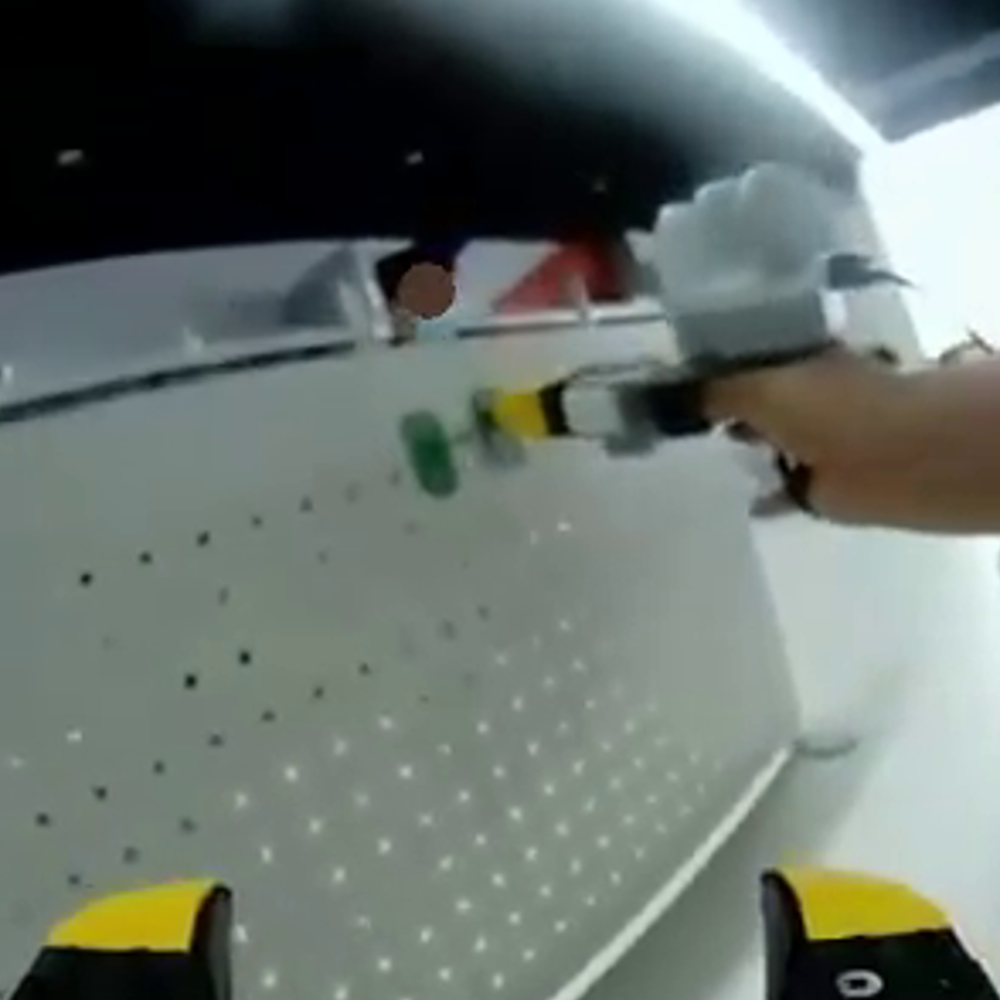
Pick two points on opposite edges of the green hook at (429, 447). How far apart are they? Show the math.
Physical size ~ 4.3 cm
Edges: (418, 414), (444, 494)
Size in the image = sqrt((444 - 418)**2 + (494 - 414)**2) = 84 px
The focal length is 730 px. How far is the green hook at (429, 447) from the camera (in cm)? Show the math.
Depth = focal length * physical size / size in the image = 730 * 4.3 / 84 = 37.4 cm
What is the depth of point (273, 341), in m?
2.533
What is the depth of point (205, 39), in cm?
184.7
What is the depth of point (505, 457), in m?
0.395
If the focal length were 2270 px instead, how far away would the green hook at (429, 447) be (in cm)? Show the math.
Depth = focal length * physical size / size in the image = 2270 * 4.3 / 84 = 116.2 cm
